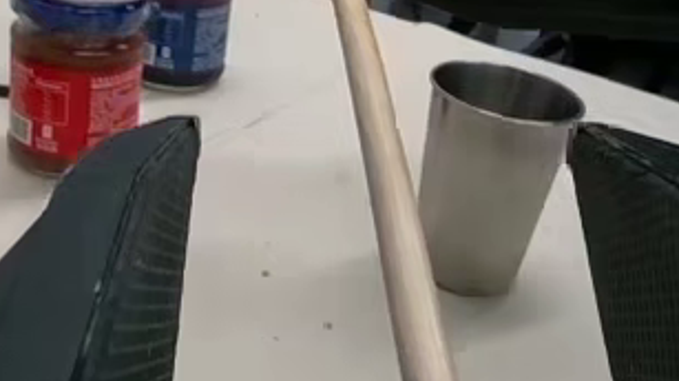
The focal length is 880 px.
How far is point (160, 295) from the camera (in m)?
0.081
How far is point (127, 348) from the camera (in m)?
0.069
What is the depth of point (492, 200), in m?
0.346
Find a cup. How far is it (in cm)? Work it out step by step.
Pixel: (492, 173)
Opposite edges: (486, 296), (509, 66)
Apparent size = √((509 − 486)² + (296 − 66)²) = 231 px
Real size ≈ 9.7 cm
Depth = focal length × real size ÷ apparent size = 880 × 9.7 ÷ 231 = 37.0 cm
